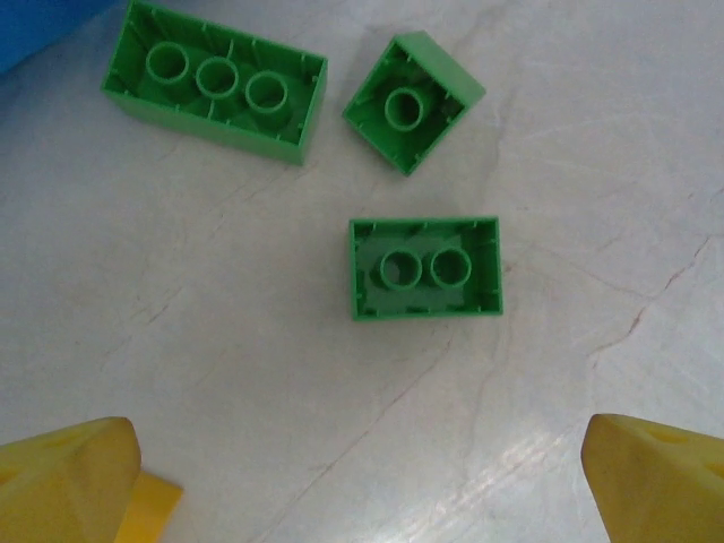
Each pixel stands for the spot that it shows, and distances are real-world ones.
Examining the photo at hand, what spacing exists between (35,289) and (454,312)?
14.1 centimetres

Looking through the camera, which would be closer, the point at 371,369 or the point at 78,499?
the point at 78,499

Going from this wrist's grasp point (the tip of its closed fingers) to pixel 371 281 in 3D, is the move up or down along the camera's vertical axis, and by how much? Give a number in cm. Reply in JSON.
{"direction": "up", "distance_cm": 3.2}

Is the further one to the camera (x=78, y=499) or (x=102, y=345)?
(x=102, y=345)

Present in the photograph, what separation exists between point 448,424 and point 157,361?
0.105 metres

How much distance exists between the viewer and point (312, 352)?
0.515 feet

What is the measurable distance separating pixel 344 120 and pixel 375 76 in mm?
24

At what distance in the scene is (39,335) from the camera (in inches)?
5.92

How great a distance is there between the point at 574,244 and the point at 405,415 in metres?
0.089

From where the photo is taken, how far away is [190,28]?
140mm

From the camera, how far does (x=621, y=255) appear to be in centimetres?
16.7

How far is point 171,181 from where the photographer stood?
0.512ft

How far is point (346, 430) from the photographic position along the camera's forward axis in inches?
6.16

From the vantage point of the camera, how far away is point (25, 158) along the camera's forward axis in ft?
0.501

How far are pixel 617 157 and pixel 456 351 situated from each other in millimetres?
97

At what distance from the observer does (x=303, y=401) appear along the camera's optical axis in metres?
0.156

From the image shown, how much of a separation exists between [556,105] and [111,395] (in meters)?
0.193

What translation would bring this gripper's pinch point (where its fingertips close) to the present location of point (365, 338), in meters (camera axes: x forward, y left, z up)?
(0.066, -0.003, 0.012)

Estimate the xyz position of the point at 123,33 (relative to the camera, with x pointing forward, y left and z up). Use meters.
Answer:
(0.134, 0.071, 0.073)

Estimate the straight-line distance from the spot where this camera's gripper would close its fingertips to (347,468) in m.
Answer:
0.072

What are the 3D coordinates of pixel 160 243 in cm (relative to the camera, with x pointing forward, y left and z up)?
(15.5, 6.8, 1.0)

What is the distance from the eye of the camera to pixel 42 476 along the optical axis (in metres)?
0.067

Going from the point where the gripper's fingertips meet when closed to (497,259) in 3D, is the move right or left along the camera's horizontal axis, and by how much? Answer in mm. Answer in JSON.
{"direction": "right", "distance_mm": 43}

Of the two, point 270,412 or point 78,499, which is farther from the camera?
point 270,412

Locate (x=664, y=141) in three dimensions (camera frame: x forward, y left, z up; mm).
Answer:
(171, -120, 51)
